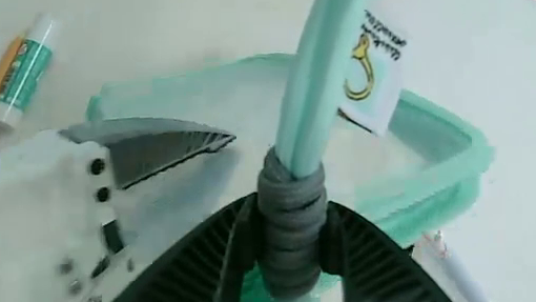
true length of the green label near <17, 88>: 4.3 cm
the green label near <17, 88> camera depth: 30.4 cm
